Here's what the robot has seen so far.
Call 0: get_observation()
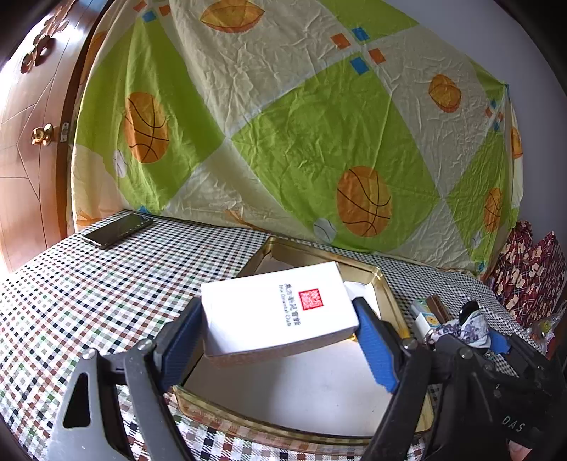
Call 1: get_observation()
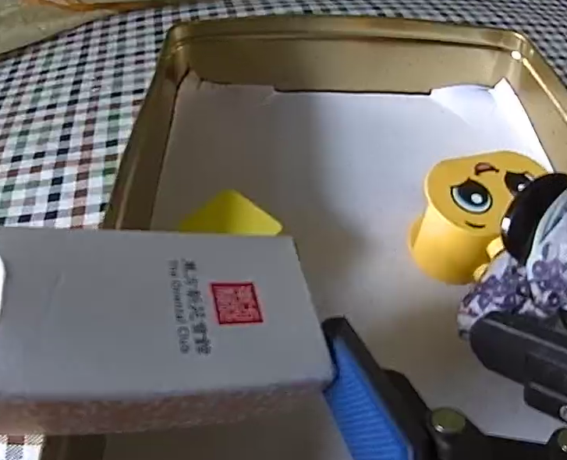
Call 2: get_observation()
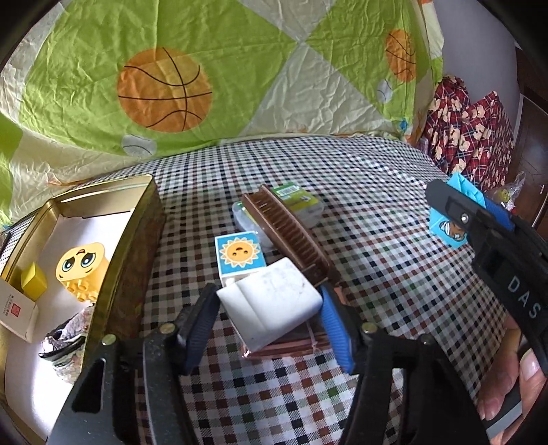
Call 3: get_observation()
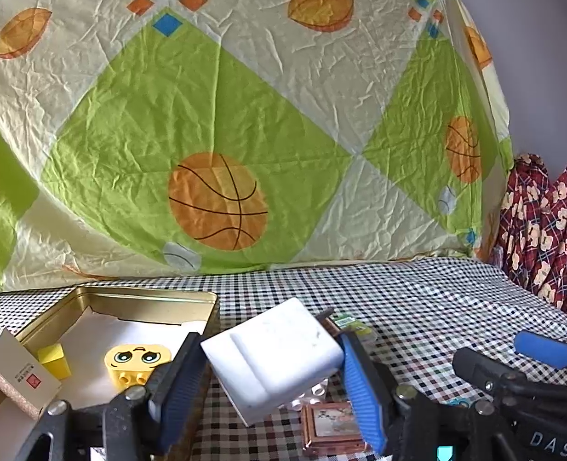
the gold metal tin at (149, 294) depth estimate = 12 inches
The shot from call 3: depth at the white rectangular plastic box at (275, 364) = 4 inches
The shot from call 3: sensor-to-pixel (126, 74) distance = 13 inches
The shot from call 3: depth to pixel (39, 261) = 14 inches
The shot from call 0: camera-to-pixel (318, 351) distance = 8 inches
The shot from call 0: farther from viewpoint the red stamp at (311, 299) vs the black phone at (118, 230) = the black phone
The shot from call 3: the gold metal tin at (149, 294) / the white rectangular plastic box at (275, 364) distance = 10 inches
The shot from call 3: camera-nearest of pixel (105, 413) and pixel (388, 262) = pixel (105, 413)
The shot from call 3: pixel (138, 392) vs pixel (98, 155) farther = pixel (98, 155)
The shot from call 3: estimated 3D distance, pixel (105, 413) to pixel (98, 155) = 16 inches
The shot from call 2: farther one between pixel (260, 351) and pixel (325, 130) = pixel (325, 130)
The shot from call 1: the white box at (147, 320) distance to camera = 4 inches
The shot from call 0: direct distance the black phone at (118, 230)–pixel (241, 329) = 15 inches
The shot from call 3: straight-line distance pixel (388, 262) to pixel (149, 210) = 18 inches
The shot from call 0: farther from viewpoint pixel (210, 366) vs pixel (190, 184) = pixel (190, 184)
